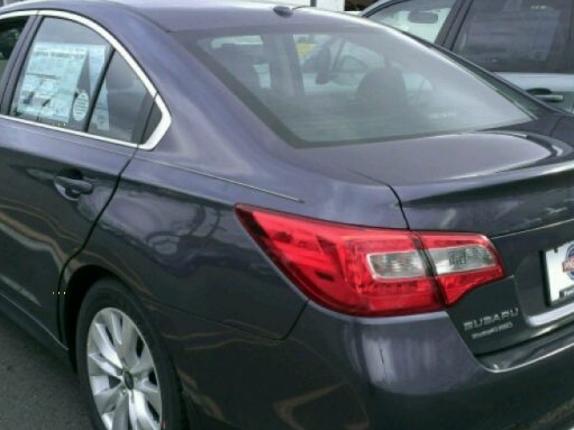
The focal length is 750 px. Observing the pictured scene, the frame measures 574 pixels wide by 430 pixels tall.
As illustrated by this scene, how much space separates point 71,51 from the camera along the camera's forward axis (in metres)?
2.89

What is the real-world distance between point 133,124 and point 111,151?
0.37 ft

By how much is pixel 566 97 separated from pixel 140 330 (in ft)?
9.61

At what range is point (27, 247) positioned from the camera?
287cm

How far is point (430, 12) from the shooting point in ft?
17.0

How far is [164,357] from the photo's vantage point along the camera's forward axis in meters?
2.20

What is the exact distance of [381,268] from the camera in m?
1.78

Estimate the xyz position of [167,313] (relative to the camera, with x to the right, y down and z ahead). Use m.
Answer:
(-0.34, 0.28, 2.13)

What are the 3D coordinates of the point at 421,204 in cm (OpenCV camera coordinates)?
(33, -2, 183)

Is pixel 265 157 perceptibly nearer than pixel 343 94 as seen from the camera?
Yes

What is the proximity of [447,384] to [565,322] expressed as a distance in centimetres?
50

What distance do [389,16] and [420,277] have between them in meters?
4.01

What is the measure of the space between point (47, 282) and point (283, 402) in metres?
1.27

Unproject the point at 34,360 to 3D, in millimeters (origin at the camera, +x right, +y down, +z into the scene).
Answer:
(-1156, 668, 3412)

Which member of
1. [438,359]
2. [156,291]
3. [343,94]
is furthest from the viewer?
[343,94]

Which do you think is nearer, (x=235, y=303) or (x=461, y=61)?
(x=235, y=303)

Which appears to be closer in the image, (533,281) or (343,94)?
(533,281)

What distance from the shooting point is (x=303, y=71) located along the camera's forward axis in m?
2.71

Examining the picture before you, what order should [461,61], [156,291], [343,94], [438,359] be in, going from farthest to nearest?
1. [461,61]
2. [343,94]
3. [156,291]
4. [438,359]

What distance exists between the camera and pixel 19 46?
320 centimetres

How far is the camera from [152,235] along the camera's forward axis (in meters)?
2.18

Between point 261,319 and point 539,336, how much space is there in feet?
2.47

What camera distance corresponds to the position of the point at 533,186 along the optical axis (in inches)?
78.6
